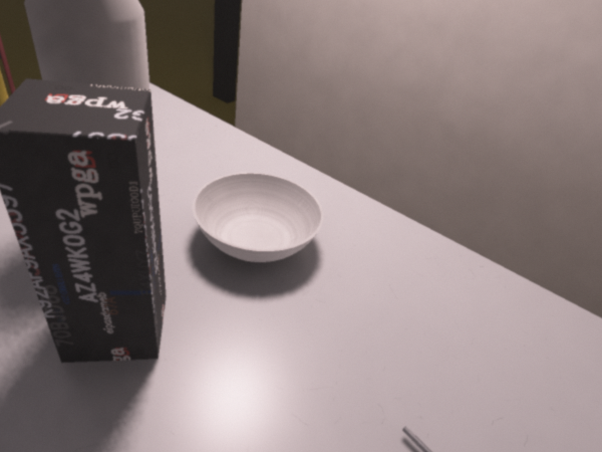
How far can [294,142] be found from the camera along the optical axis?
1.07 m

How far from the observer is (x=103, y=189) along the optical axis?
252mm

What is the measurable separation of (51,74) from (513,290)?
1.728 ft

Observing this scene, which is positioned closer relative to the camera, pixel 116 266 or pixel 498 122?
pixel 116 266

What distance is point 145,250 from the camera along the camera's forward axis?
0.29 metres

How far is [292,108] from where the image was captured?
1.02 m

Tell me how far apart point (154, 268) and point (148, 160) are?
0.09m

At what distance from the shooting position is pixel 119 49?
34.2 cm

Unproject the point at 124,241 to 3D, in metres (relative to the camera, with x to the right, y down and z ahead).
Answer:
(-0.117, 0.010, 0.279)

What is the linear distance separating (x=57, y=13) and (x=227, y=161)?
33.8 centimetres

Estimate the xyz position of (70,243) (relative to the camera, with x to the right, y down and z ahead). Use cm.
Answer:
(-15.0, 1.1, 27.4)

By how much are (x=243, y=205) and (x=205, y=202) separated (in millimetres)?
56

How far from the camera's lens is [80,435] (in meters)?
0.31

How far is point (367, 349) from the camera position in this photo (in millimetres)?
407

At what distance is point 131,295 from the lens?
312mm

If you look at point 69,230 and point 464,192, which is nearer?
point 69,230

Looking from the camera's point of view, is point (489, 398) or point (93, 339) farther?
point (489, 398)
